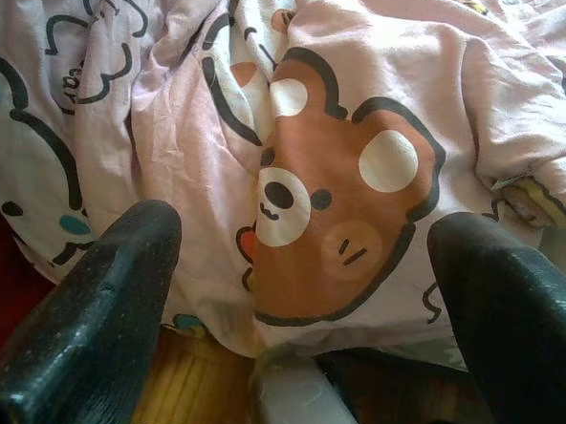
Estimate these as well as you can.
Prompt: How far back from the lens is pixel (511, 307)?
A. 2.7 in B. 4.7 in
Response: A

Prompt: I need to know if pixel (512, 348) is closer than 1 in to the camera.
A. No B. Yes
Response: A

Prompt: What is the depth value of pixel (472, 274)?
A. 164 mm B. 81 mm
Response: B

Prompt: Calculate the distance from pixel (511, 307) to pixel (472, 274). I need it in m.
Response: 0.012 m.

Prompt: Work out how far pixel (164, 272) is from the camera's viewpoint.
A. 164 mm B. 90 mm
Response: B

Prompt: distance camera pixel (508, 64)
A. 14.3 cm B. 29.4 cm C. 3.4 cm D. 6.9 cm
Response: B

